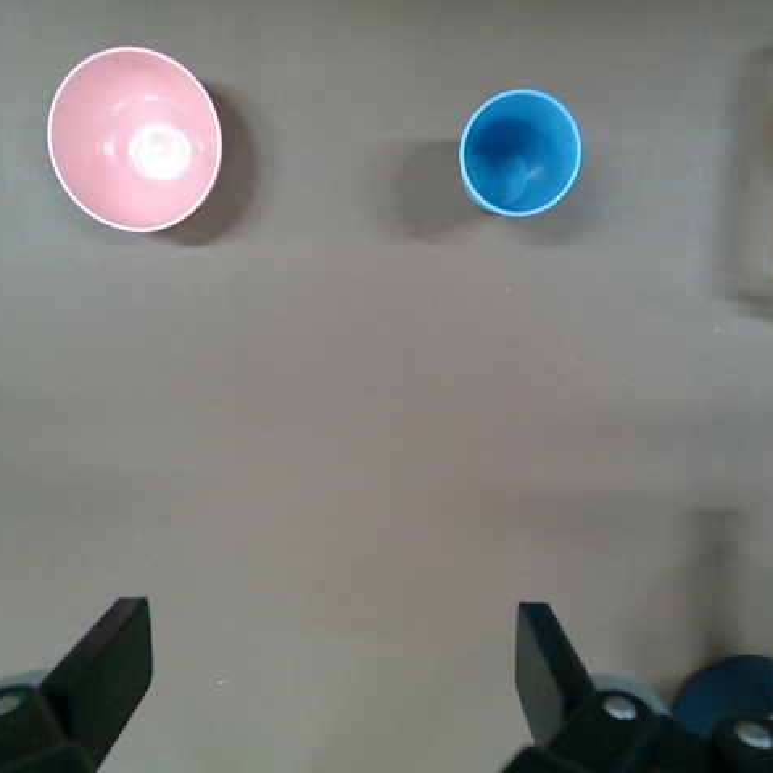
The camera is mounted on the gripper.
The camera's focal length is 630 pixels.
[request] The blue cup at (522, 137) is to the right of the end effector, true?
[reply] Yes
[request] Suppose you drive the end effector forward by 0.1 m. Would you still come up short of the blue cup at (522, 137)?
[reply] Yes
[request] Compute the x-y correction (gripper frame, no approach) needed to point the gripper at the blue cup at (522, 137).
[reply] Right by 0.125 m and up by 0.218 m
